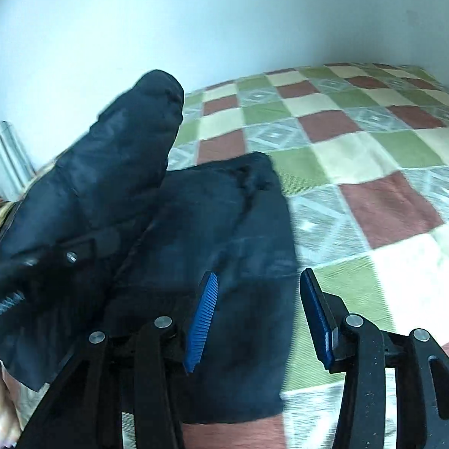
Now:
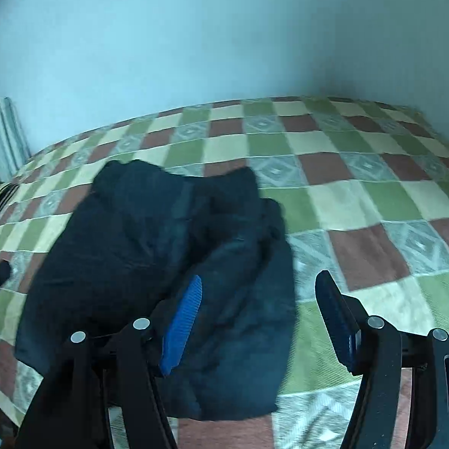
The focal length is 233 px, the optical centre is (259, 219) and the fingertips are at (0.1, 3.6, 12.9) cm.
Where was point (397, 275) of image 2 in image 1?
[428, 225]
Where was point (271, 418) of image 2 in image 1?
[282, 421]
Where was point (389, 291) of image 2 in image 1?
[421, 244]
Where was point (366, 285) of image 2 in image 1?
[392, 240]
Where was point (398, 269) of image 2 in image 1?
[428, 218]
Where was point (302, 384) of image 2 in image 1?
[321, 375]
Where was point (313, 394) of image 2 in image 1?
[338, 387]
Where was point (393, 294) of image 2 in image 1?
[426, 247]
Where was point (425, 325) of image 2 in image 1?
out of view
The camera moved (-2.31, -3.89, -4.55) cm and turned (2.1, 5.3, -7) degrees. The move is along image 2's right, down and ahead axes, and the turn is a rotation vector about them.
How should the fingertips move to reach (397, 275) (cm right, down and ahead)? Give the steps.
In image 1: (428, 225)
Lens distortion: too large to triangulate
Depth by eye ≈ 26.6 cm
Right of the camera ≈ 18.5 cm
Down from the camera ≈ 7.5 cm
From the fingertips = (right, down, depth) − fingertips = (18.5, 7.5, 26.6) − (0.1, 3.6, 12.9) = (18.4, 3.9, 13.7) cm
If I closed now, would that point be between the fingertips? no
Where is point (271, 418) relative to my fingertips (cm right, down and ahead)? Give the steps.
In image 1: (282, 421)
Lens distortion: too large to triangulate
Depth by eye ≈ 16.5 cm
Right of the camera ≈ 1.1 cm
Down from the camera ≈ 19.4 cm
From the fingertips = (right, down, depth) − fingertips = (1.1, 19.4, 16.5) − (0.1, 3.6, 12.9) = (1.0, 15.8, 3.6) cm
If I closed now, would that point be between the fingertips? no
